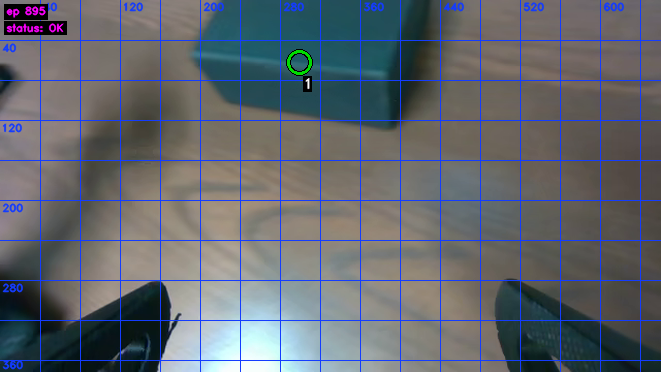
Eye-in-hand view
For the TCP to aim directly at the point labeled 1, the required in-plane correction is 2.5cm left and 4.7cm up.
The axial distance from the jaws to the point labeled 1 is 23.5cm.
